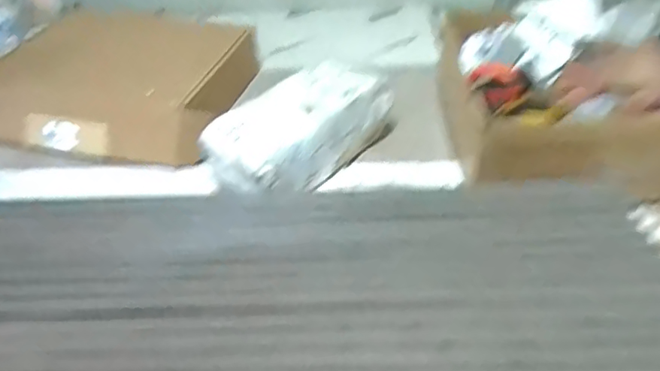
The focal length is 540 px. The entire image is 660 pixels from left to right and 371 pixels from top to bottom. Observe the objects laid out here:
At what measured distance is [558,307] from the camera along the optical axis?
1.565 feet

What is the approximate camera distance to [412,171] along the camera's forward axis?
0.773m

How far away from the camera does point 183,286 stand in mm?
535

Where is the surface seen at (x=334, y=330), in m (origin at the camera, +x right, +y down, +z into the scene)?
(0.004, 0.131, 0.488)

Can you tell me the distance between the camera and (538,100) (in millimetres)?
596

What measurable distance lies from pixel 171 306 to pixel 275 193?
187mm

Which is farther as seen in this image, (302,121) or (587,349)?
(302,121)

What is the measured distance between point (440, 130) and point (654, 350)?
481mm

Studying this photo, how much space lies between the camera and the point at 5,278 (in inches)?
22.66

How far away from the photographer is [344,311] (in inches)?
19.75

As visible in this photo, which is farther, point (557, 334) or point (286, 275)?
point (286, 275)

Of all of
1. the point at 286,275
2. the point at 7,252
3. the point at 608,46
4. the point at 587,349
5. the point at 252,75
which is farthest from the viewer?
the point at 252,75

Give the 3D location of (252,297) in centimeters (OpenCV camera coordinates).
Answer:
(-7.4, 10.7, 51.9)

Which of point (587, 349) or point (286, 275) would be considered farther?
point (286, 275)

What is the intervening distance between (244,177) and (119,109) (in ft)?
2.399

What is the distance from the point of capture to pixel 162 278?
1.771ft

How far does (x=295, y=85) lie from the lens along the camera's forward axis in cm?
69.8

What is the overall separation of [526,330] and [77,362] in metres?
0.395

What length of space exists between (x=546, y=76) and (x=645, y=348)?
0.405 m

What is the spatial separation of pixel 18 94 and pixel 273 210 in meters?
0.690

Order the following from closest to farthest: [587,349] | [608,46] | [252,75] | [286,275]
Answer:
[587,349] → [286,275] → [608,46] → [252,75]

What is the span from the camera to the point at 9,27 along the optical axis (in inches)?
42.77

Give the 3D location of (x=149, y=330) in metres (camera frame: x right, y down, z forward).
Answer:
(-0.168, 0.135, 0.505)
